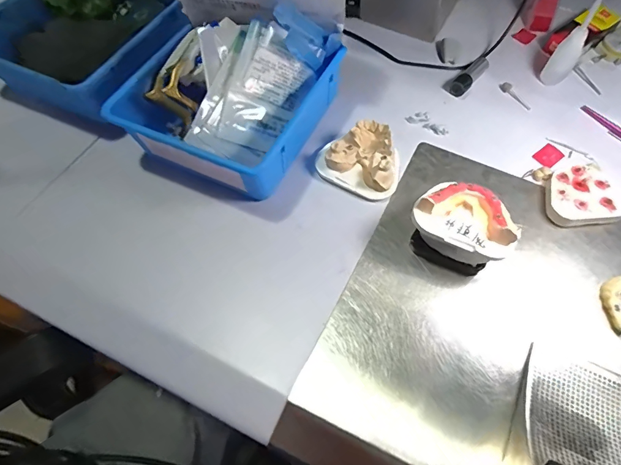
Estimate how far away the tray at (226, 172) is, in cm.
37.1
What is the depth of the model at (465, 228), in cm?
33.7
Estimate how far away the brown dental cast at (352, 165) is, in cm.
38.1
